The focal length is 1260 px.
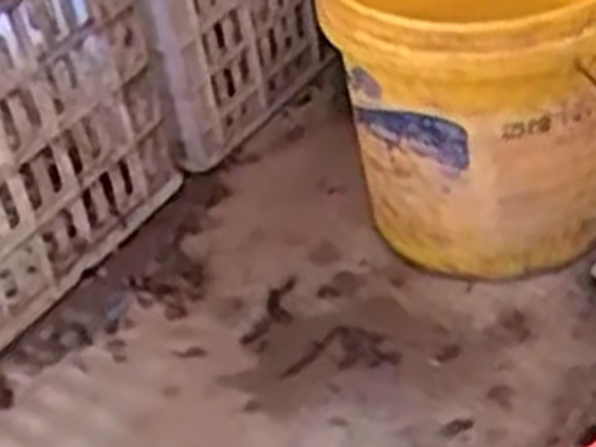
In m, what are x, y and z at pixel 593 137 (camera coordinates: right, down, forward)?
(0.250, -0.073, 1.048)

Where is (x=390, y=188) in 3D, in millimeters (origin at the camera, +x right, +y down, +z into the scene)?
(82, -31, 1122)

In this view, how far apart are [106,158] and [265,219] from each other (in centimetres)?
16.3

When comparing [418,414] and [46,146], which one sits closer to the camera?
[418,414]

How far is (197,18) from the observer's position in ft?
4.20

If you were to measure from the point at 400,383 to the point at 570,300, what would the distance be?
0.17 meters

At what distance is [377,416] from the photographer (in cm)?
101.1

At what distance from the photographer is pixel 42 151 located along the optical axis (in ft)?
3.77

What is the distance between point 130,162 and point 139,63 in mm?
95

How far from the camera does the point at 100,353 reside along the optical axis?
3.701ft

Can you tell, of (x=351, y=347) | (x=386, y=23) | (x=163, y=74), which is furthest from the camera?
(x=163, y=74)

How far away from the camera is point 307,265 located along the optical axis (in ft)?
3.86

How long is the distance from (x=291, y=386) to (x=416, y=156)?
0.22m

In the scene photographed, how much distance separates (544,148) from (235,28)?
0.43m

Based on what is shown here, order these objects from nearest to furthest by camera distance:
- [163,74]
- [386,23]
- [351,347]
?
[386,23]
[351,347]
[163,74]

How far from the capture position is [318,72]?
1.43 meters

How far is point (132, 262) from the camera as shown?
1219 millimetres

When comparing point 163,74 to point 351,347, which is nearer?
point 351,347

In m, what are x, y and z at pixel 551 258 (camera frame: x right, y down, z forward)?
(0.230, 0.032, 1.131)

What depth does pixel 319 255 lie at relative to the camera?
1.19m

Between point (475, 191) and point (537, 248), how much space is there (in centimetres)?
10.2

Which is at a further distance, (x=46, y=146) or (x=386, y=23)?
(x=46, y=146)

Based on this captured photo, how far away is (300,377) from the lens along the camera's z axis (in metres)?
1.05
